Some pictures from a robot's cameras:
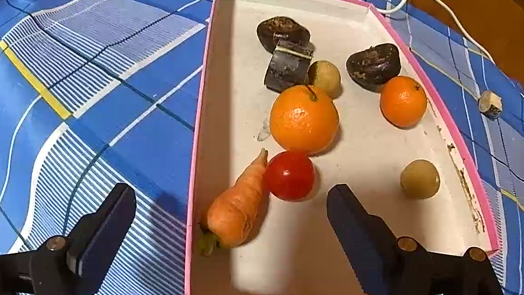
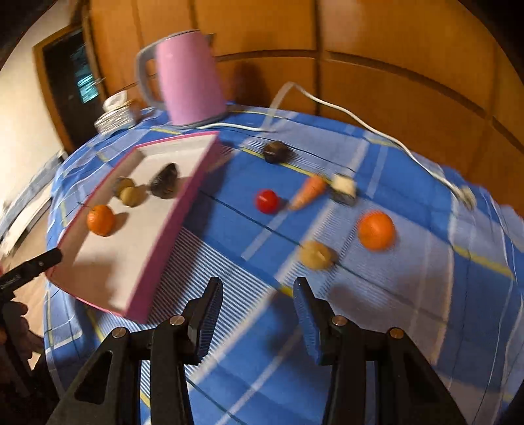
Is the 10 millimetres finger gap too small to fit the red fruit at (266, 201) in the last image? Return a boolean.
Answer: true
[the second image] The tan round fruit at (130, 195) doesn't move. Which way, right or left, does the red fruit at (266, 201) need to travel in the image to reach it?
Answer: left
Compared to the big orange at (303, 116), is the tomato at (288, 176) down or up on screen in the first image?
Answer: down
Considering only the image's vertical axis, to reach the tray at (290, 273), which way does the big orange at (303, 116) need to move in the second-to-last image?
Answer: down
